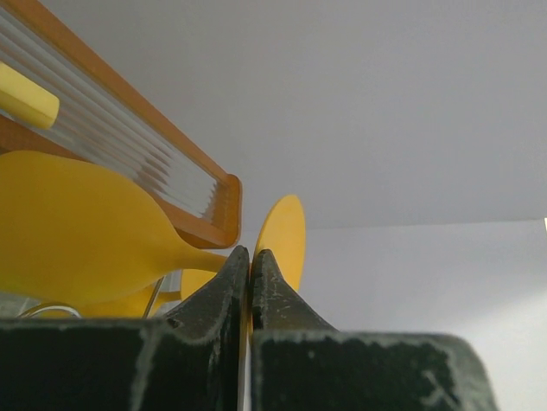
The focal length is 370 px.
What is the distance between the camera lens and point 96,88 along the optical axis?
28.8 cm

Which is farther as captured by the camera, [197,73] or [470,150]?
[470,150]

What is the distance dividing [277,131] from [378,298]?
47.0 centimetres

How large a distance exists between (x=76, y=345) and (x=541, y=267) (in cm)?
95.0

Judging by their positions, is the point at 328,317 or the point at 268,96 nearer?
the point at 268,96

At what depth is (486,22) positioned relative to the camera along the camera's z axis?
39.2 cm

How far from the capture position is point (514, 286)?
775 mm

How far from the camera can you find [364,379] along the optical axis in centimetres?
3.1

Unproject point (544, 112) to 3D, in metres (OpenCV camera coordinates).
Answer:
(0.371, -0.126, 0.508)

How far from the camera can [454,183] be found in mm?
691

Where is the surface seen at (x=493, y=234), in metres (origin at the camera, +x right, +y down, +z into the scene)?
(0.489, 0.065, 0.826)

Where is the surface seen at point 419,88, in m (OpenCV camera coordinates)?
(0.190, -0.152, 0.485)

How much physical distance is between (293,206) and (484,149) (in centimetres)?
53.5

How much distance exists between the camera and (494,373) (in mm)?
725

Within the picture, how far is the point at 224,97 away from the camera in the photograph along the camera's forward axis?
520mm

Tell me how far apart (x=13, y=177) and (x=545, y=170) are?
29.36 inches

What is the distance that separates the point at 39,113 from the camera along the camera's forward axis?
0.710 feet

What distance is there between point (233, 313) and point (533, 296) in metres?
0.882

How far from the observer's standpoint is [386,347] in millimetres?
33

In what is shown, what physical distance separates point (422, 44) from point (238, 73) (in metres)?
0.220

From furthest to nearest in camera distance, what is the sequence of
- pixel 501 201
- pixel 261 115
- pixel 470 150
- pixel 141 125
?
pixel 501 201 → pixel 470 150 → pixel 261 115 → pixel 141 125

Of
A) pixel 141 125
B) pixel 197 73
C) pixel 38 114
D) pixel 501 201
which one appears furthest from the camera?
pixel 501 201

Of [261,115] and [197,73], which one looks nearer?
[197,73]
